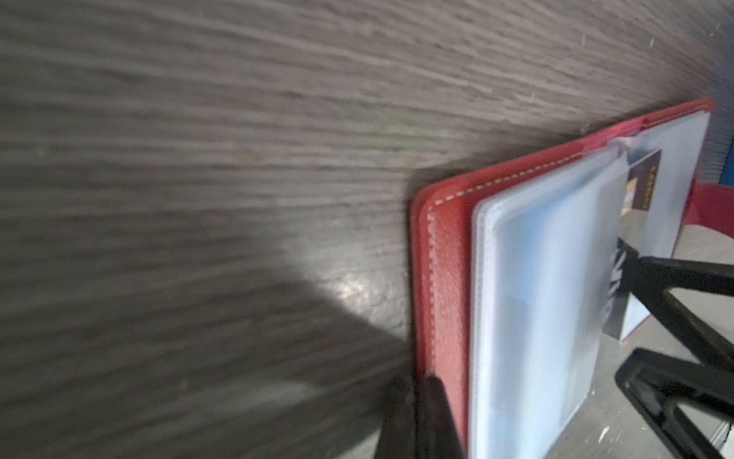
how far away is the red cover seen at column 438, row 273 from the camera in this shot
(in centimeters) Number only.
8

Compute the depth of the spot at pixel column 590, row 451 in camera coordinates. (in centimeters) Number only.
20

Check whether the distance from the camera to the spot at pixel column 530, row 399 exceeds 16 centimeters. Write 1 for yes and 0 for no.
0

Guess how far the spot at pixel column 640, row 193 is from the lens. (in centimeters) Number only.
12

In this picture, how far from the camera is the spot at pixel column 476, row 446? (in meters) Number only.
0.10

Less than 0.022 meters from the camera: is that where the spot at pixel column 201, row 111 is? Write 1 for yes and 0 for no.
0

